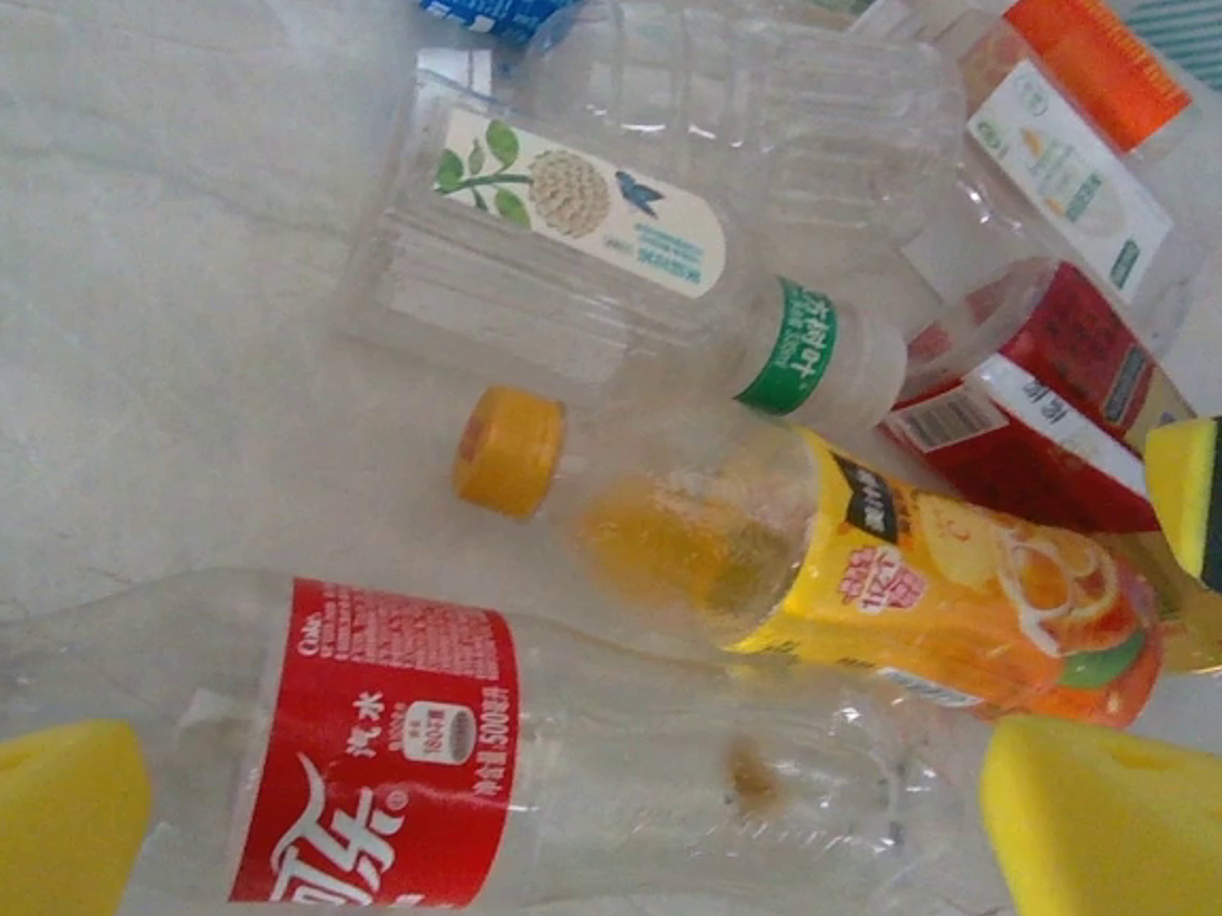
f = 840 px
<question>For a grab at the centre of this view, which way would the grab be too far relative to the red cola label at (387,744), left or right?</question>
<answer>right</answer>
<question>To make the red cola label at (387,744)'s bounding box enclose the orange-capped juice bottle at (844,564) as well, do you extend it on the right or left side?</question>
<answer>right</answer>
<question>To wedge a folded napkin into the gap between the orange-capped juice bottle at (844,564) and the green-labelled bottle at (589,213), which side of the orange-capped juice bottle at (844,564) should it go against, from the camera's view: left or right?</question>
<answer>left</answer>
